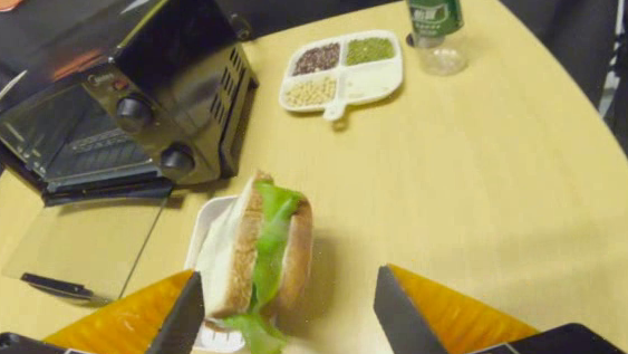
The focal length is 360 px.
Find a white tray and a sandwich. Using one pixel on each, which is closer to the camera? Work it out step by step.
White tray: pixel (365, 80), depth ≈ 42.1 cm
Sandwich: pixel (255, 251), depth ≈ 18.6 cm
Compare the depths: 18.6 < 42.1
Answer: sandwich
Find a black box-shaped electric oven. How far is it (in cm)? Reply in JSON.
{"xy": [142, 106], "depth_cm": 29.8}
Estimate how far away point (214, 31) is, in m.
0.43
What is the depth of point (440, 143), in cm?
31.7
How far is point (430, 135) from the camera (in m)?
0.33
